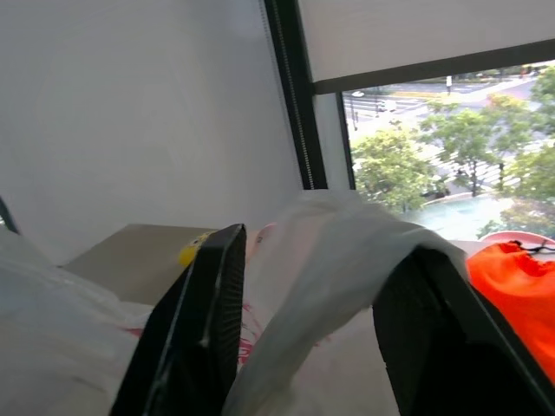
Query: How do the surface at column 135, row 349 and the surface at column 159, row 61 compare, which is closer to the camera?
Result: surface at column 135, row 349
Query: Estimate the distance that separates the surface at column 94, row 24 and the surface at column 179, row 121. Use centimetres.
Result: 29.0
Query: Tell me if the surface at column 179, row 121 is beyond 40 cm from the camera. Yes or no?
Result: Yes.
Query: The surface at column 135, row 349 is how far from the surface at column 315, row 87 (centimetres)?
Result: 89.1
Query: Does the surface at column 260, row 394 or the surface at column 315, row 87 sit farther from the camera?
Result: surface at column 315, row 87
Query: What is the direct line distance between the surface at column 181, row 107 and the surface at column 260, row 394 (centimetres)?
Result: 84.0
